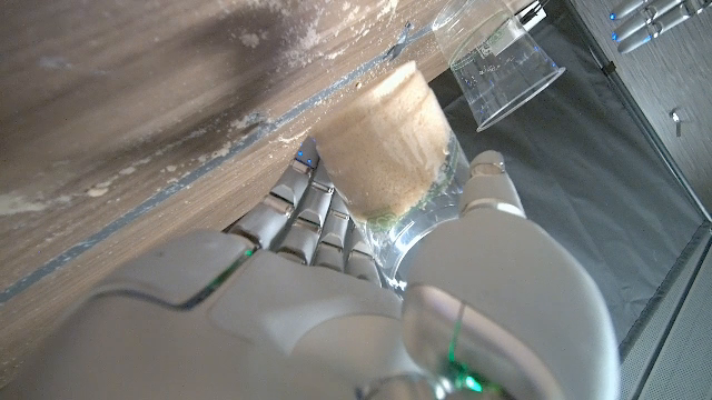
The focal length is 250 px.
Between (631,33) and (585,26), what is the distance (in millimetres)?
659

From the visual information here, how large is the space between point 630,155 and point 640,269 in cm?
30.8

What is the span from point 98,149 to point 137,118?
0.075 feet

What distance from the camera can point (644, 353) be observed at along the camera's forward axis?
25.81 inches

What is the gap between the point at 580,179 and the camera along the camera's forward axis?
67.7 cm

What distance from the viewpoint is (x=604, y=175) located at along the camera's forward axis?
701 millimetres

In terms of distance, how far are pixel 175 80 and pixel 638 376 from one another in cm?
134.0

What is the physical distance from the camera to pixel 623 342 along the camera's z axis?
658 millimetres

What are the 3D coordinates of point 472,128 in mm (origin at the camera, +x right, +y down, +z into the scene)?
(278, -185, 614)

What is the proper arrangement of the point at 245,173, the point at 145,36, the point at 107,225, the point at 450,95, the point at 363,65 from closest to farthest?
the point at 145,36, the point at 107,225, the point at 363,65, the point at 245,173, the point at 450,95

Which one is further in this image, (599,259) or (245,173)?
(599,259)

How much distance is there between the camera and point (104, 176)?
0.439 feet

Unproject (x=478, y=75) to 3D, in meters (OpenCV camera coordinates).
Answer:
(0.128, -0.134, 0.268)

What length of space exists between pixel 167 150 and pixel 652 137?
1.187m

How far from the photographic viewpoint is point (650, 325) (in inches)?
26.49

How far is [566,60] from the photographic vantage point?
0.713 metres

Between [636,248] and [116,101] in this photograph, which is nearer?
[116,101]

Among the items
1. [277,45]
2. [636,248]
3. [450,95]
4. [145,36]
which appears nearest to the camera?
[145,36]

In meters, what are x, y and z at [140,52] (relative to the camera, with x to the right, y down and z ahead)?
(-0.083, -0.054, 0.093)

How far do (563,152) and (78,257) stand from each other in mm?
925

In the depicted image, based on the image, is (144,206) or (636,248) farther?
(636,248)

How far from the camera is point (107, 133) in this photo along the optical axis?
0.113 metres

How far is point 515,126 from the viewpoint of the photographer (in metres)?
0.646
